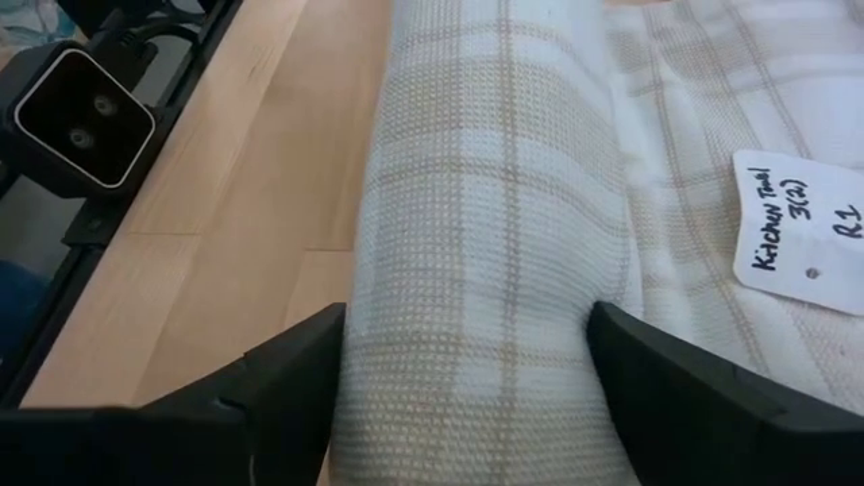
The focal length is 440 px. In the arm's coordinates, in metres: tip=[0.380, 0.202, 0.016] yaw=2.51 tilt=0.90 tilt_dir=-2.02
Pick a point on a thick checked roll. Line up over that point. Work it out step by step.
Thick checked roll: at (493, 243)
Where the gripper would land: (473, 319)
Offset right in the picture ≈ 0.008 m
Offset up in the picture ≈ 0.008 m
Picture right, in the arm's axes = (cos(yaw), sin(yaw)) = (cos(2.51), sin(2.51)) = (-0.807, 0.590)
Picture up, in the arm's axes = (-sin(yaw), cos(yaw)) = (-0.590, -0.807)
Move = offset right × picture right + offset up × picture up = 0.008 × (-0.807, 0.590) + 0.008 × (-0.590, -0.807) = (-0.011, -0.002) m
New position = tip + move = (0.380, 0.202) + (-0.011, -0.002) = (0.369, 0.200) m
Length of the move = √((-0.011)² + (-0.002)²) = 0.011 m
Lined up before the move (within 0.02 m)? 0.011 < 0.02, so yes
